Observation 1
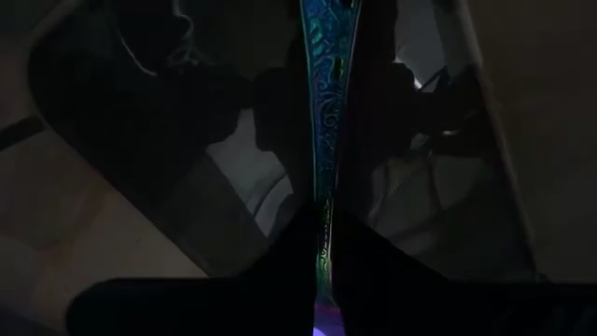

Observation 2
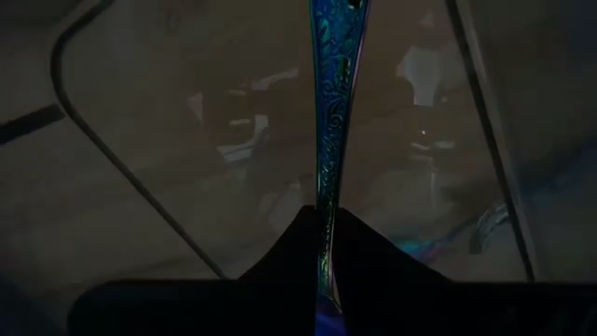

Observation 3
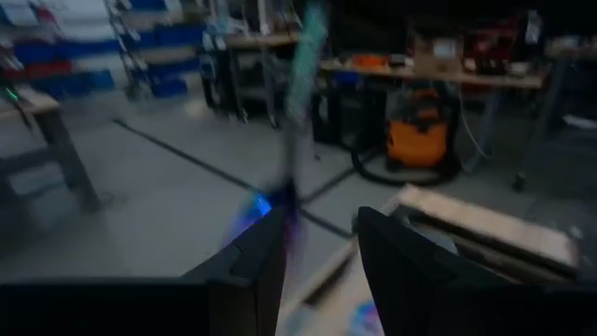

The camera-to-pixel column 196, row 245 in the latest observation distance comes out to 189.4 centimeters.
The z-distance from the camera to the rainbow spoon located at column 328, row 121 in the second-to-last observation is 9.0 centimeters.
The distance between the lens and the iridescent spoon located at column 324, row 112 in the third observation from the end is 8.5 centimeters.
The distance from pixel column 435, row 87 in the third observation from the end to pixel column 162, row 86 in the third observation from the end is 7.5 centimeters.
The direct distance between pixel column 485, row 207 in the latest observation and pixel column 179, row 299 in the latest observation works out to 239.5 centimeters.
